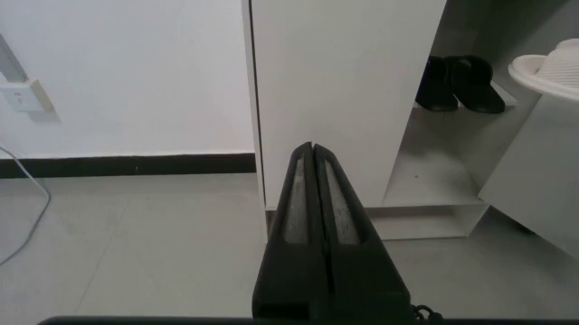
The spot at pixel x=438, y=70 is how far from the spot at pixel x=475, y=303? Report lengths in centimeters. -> 46.4 cm
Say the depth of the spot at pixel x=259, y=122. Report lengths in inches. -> 17.0 in
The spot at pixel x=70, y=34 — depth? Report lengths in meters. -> 0.587 m
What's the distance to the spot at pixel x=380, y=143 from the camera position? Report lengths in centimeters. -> 47.7 cm
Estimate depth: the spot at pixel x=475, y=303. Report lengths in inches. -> 22.9 in
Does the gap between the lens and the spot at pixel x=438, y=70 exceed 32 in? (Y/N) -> N
